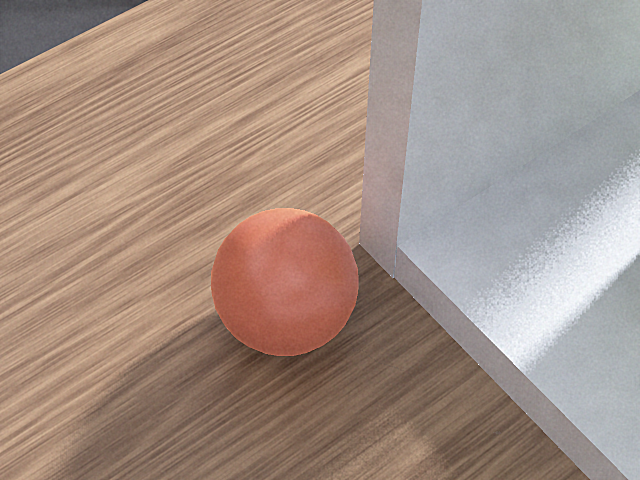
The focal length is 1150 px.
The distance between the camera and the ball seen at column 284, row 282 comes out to 0.290 m.
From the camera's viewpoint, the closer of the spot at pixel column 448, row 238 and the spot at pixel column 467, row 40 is the spot at pixel column 467, row 40.
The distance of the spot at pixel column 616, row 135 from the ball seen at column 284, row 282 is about 0.121 m.
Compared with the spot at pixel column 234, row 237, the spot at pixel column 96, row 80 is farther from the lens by 0.080 m.
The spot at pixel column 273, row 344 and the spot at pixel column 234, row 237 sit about 0.030 m from each other.
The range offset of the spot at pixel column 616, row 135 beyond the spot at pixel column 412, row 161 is 0.053 m.
